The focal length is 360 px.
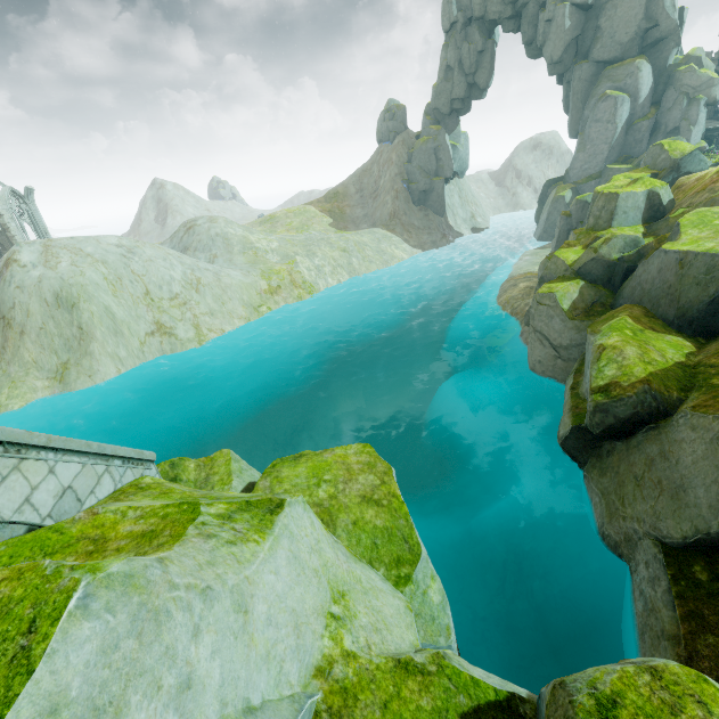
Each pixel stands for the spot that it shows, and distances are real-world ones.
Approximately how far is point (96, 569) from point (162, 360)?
1087 inches

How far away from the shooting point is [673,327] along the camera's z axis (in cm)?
1249

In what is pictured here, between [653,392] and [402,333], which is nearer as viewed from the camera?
[653,392]

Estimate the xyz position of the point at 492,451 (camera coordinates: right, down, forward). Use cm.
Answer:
(645, 446, 1760)

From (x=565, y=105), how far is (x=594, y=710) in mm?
58911

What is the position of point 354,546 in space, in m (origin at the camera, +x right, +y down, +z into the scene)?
(-0.08, 3.31, 6.46)

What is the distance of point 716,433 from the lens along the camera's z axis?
7846 millimetres

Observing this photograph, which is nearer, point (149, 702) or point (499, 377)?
point (149, 702)

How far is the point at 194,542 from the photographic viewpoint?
393 centimetres

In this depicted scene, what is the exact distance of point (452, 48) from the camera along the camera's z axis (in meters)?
46.8

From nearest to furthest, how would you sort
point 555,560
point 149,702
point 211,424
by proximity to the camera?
1. point 149,702
2. point 555,560
3. point 211,424

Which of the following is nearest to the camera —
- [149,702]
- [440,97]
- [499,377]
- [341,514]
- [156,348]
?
[149,702]

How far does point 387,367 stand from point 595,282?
68.4 feet

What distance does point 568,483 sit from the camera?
532 inches

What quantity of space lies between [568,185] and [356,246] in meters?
25.6

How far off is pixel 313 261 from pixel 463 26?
36.8 meters

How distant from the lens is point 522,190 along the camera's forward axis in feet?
237

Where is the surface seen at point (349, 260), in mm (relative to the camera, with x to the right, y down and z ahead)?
(-1148, -11279, 41456)

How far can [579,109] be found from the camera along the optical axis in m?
42.2

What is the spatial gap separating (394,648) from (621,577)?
31.0ft

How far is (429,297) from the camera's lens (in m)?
42.9

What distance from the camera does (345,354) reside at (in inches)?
1335

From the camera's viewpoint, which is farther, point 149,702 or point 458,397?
point 458,397
